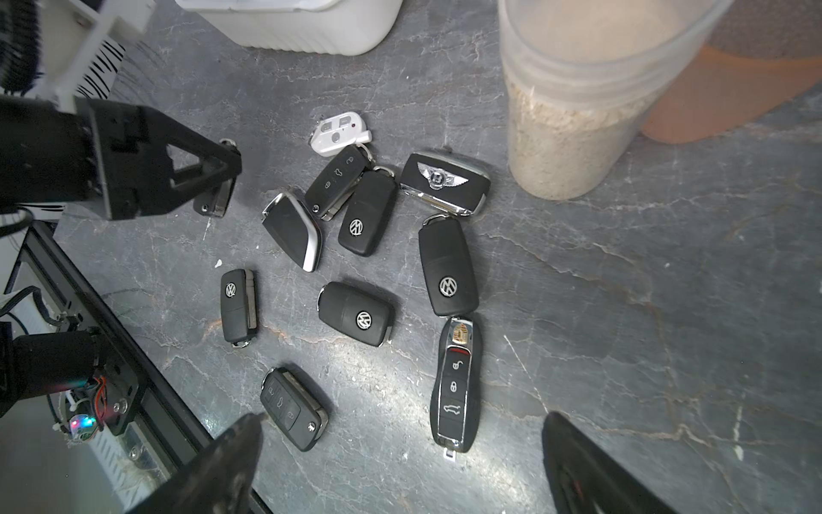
**Question:** In image pixels, stepping by dx = x of the translucent cup minus x of the black key near (443, 247) moves you which way, right or left?
**Answer:** Right

**Question:** If a horizontal line sweeps up the photo from its bottom edge, which would it touch first, the black key near (443, 247) or the translucent cup?
**Answer:** The black key

**Question:** Pushing the translucent cup rightward: does that bring it nearer the image centre?
**Answer:** No

**Question:** If a photographer sorted just the black key near (443, 247) and the translucent cup into near and far layers, would the black key near (443, 247) go in the background or the foreground?
**Answer:** The background

